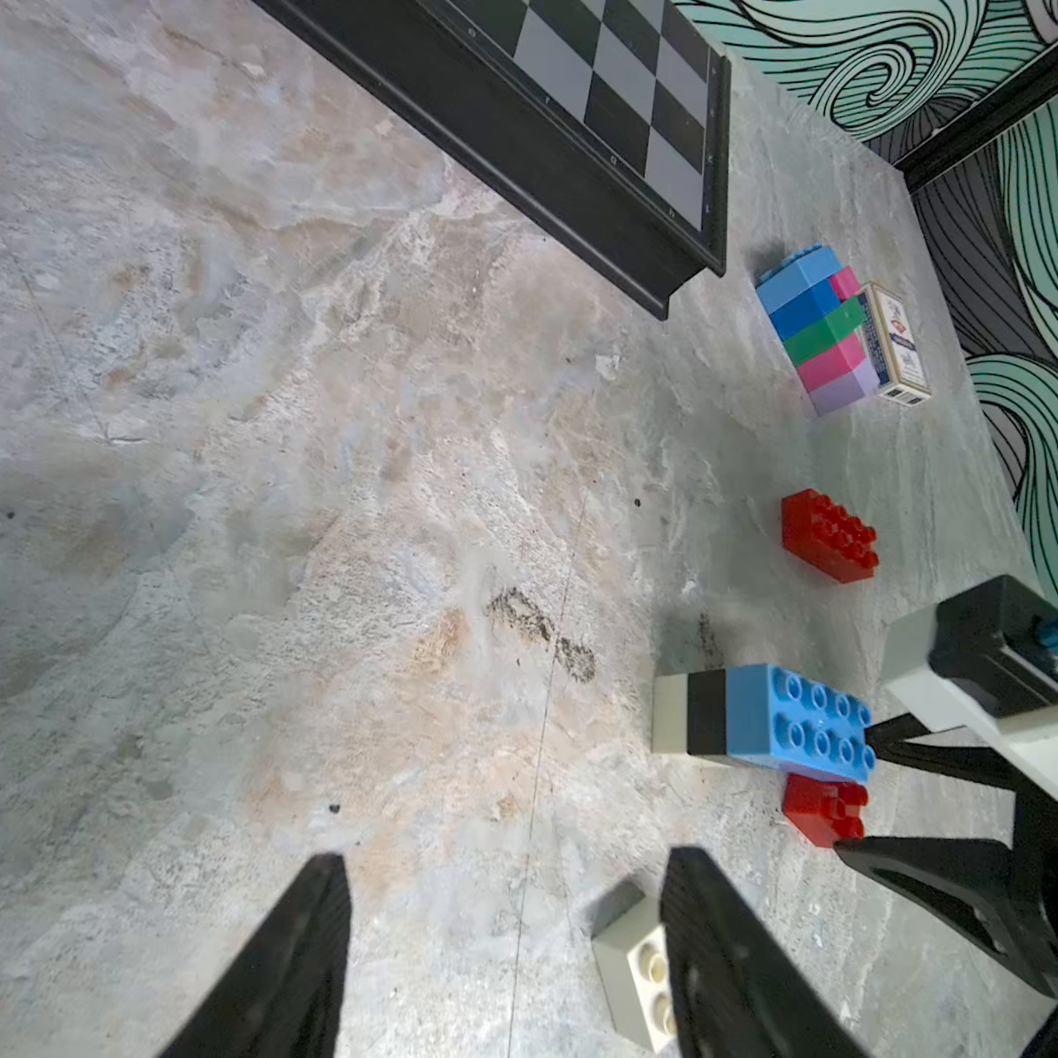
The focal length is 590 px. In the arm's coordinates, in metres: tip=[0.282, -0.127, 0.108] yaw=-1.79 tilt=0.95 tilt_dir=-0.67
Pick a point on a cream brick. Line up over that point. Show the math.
Cream brick: pixel (629, 971)
Where the gripper would land: (322, 828)
Gap right in the image ≈ 0.105 m
Gap up in the image ≈ -0.045 m
Image right, in the arm's axes = (cos(yaw), sin(yaw)) = (cos(-1.79), sin(-1.79)) = (-0.217, -0.976)
Image up, in the arm's axes = (-sin(yaw), cos(yaw)) = (0.976, -0.217)
Move = gap right × image right + gap up × image up = 0.105 × (-0.217, -0.976) + (-0.045) × (0.976, -0.217) = (-0.067, -0.093) m
Target = tip + move = (0.282, -0.127) + (-0.067, -0.093) = (0.215, -0.220) m
Length of the move = √((-0.067)² + (-0.093)²) = 0.115 m
Lined up before moving (within 0.02 m)? 0.115 ≥ 0.02, so no
